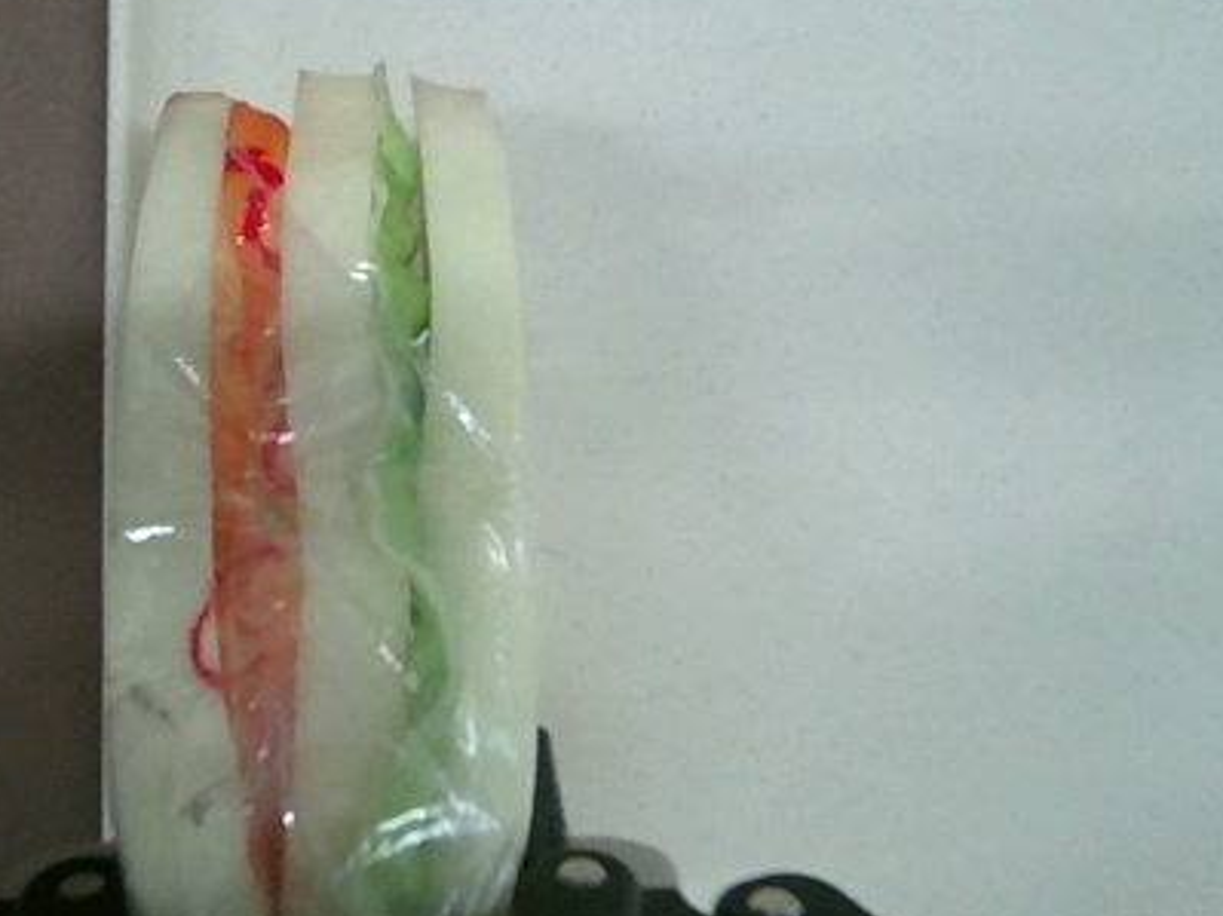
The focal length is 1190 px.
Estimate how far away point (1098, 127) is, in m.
0.222
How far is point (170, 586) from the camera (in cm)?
12.2
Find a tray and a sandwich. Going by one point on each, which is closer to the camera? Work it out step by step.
Tray: pixel (945, 179), depth ≈ 21.8 cm
Sandwich: pixel (317, 571), depth ≈ 12.2 cm
Comparison: 12.2 < 21.8
Closer: sandwich
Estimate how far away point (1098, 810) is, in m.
0.234
